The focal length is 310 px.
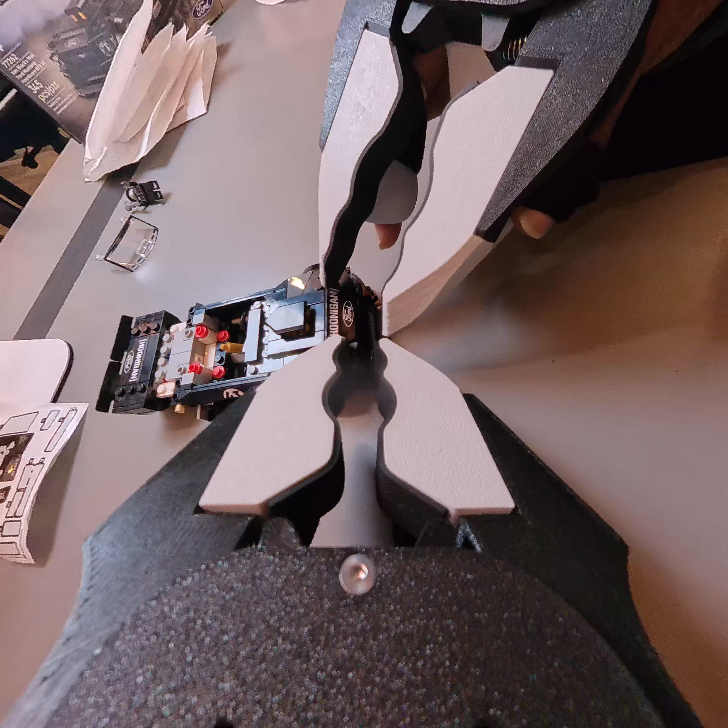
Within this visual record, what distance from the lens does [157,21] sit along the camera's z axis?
0.376 metres

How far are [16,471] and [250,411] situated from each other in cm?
23.9

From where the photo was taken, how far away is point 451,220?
9.9cm

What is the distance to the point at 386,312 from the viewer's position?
0.124 meters

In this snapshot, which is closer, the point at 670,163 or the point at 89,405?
the point at 670,163

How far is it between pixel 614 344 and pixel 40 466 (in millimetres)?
338

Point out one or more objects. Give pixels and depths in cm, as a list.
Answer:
- dark strip (75, 236): 32.4 cm

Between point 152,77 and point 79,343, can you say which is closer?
point 79,343

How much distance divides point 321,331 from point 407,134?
0.283 feet

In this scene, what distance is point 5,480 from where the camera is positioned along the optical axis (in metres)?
0.203

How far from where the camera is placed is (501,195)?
0.292 feet

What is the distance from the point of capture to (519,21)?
8.3cm

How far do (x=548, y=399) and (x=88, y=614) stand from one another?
0.156 metres

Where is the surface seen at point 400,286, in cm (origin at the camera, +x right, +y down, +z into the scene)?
(1.4, -2.9, 11.5)

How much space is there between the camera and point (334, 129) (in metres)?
0.122

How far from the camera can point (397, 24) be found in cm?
10.3

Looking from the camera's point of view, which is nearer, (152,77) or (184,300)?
(184,300)

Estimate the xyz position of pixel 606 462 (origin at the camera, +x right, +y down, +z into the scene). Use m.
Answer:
(0.098, 0.040, 0.123)
